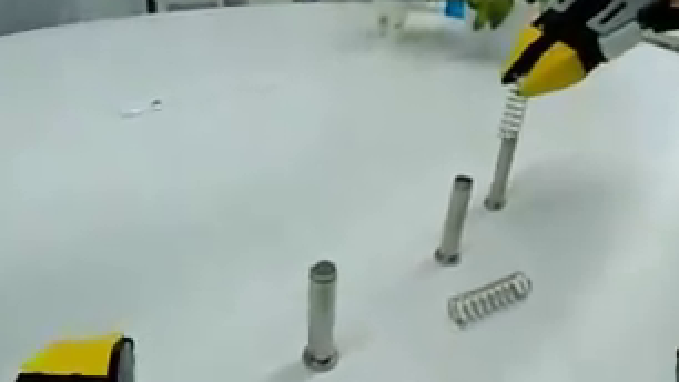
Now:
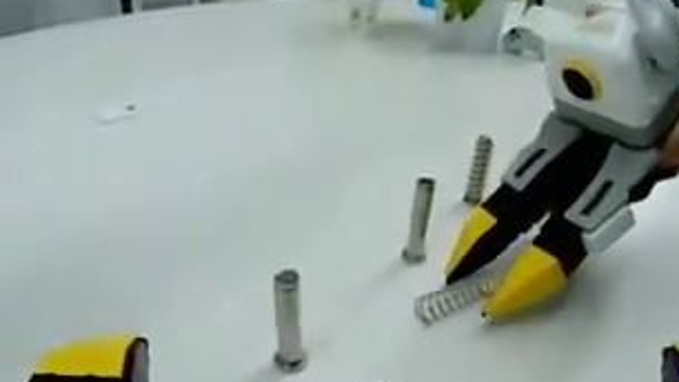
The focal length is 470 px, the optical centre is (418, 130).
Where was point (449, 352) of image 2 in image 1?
[481, 353]
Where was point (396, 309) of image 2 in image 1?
[429, 309]
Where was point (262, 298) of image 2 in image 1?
[293, 294]
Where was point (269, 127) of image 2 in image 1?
[298, 127]
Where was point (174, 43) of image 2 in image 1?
[201, 43]
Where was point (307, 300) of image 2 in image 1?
[341, 295]
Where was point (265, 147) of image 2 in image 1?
[294, 146]
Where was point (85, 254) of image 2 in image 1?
[108, 244]
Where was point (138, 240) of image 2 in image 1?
[163, 233]
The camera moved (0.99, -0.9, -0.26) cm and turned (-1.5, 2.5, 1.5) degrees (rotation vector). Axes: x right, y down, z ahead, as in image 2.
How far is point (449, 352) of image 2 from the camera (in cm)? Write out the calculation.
Match in image 1: (481, 353)
Lens distortion: too large to triangulate
Depth by eye: about 22.9 cm
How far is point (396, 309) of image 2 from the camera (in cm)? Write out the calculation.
Match in image 1: (429, 309)
Lens distortion: too large to triangulate
Depth by eye: about 25.4 cm
